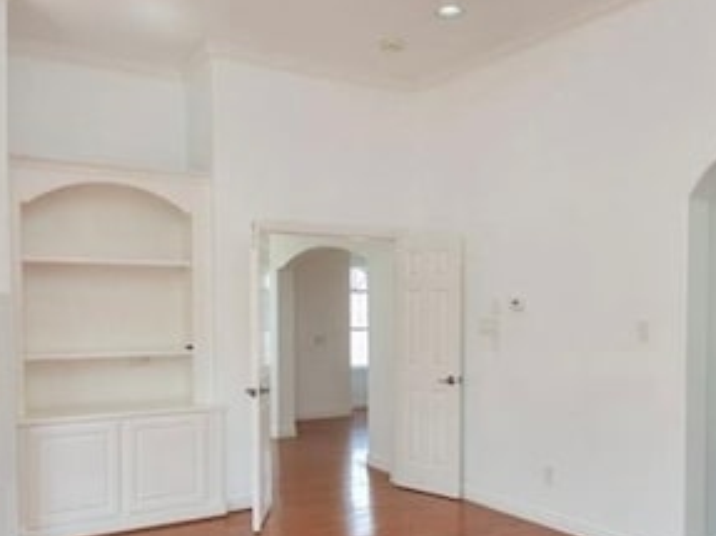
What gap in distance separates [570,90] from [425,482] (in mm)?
3188

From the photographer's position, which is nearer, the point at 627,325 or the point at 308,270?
the point at 627,325

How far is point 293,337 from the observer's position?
10.2m

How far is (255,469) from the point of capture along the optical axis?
4.92 meters

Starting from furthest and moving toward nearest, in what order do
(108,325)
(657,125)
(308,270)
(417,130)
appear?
(308,270) → (417,130) → (108,325) → (657,125)

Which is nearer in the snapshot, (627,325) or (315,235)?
(627,325)

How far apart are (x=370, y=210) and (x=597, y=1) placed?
226cm

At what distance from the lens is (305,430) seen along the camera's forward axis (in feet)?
31.5

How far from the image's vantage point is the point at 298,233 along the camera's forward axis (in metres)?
5.81

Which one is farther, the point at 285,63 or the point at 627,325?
the point at 285,63

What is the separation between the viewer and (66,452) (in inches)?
186

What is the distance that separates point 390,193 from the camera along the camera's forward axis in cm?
638

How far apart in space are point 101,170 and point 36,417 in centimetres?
171

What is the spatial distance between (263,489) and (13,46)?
142 inches

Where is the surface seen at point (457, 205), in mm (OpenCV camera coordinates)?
(788, -477, 6151)

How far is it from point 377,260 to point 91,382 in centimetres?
289

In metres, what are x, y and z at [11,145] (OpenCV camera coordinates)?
(-2.48, -0.86, 5.40)

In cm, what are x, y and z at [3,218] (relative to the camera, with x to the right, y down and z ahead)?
(-206, -28, 433)

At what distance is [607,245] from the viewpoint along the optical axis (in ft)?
16.0

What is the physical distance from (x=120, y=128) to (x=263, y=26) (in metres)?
1.43

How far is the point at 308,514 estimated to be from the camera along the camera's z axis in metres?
5.42

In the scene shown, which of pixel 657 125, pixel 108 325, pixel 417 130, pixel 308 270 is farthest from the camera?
pixel 308 270

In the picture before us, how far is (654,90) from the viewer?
4.65 meters
